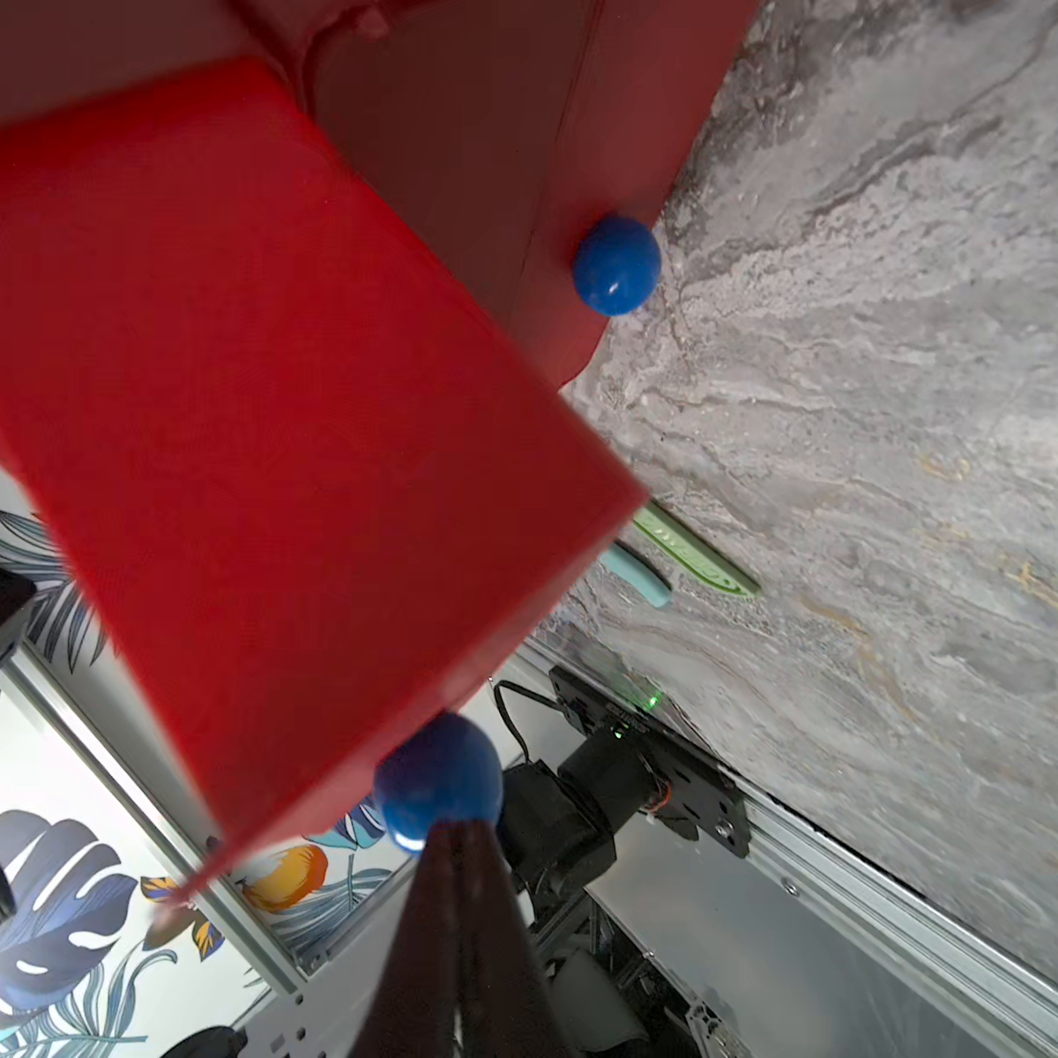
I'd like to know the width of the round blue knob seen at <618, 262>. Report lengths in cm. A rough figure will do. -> 3 cm
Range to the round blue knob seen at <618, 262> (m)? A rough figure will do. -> 0.20 m
